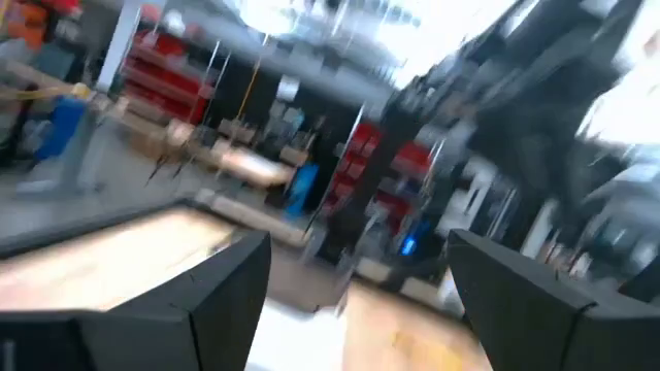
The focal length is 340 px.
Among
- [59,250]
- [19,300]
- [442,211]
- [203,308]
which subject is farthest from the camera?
[442,211]

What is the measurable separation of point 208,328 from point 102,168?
12.830 ft

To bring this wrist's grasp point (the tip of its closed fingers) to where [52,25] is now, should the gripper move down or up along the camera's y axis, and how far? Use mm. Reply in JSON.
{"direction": "up", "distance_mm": 1150}

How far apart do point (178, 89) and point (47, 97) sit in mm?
2138

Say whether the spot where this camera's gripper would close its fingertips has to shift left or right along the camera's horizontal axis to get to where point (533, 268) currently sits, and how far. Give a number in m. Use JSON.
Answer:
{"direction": "right", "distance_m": 0.035}

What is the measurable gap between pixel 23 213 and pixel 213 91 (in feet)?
10.179

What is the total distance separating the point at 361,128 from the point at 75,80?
3.118 metres

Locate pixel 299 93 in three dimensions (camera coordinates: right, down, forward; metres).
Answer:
(-0.458, -1.312, 4.590)

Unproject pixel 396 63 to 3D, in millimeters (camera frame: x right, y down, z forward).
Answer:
(777, -1531, 4068)

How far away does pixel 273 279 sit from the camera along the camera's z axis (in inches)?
23.99

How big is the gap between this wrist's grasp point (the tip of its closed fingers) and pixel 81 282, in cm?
43.8

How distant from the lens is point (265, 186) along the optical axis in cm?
201.5

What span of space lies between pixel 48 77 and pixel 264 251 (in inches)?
109.43

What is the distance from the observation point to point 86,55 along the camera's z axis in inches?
84.90

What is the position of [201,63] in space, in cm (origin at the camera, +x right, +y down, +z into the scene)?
(-181.6, -173.4, 459.5)

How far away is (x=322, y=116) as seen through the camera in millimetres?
4580

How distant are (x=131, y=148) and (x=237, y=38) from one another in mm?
1970

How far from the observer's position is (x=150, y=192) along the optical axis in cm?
319.1

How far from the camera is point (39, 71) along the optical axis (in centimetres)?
214.5

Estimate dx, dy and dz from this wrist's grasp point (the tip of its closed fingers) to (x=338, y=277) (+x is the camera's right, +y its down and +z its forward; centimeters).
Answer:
(0.3, 18.1, 64.1)

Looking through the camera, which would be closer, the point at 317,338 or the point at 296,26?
the point at 317,338

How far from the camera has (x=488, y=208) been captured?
13.425ft

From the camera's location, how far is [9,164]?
248.6cm

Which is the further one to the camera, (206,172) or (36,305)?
(206,172)

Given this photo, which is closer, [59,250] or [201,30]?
[59,250]

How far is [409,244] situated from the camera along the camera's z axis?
4222 mm

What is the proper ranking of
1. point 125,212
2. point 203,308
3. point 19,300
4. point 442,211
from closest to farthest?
point 203,308, point 19,300, point 125,212, point 442,211
